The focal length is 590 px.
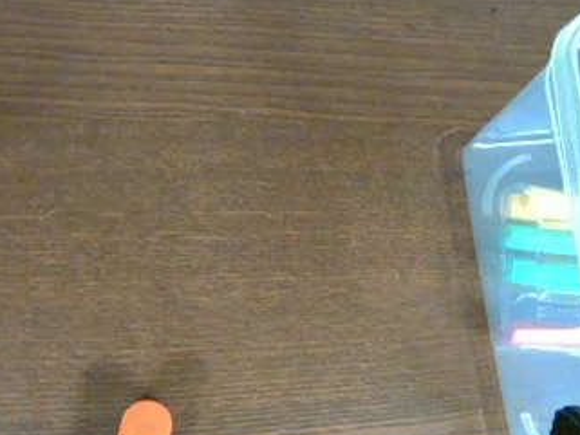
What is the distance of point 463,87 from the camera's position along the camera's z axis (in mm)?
295

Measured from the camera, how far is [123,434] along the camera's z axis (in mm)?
214

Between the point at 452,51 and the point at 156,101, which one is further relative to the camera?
the point at 452,51

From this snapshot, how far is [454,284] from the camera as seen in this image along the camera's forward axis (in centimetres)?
27.0

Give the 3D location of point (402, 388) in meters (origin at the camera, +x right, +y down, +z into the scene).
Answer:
(0.049, 0.075, 0.255)

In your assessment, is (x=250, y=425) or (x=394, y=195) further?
(x=394, y=195)

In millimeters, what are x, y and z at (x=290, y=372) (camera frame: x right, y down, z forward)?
(0, 67, 250)

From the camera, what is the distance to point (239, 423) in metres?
0.24

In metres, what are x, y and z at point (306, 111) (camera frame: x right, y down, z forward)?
(0.007, -0.050, 0.280)

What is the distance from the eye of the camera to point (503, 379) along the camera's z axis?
0.26 metres

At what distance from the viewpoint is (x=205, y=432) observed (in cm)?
24.0

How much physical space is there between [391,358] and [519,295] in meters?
0.06

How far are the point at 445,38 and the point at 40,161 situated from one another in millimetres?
204

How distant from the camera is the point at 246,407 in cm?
24.4

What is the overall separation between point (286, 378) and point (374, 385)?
0.04 m

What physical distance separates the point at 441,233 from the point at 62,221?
0.17 m

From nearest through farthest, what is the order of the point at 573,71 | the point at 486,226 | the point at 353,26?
the point at 573,71
the point at 486,226
the point at 353,26

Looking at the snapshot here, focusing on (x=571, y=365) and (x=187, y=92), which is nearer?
(x=571, y=365)

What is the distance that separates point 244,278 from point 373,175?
7.7cm

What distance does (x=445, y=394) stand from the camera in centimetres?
25.7

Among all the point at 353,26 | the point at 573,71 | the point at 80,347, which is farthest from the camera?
the point at 353,26

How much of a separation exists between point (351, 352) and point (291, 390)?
0.101ft

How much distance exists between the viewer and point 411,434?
25.1 centimetres
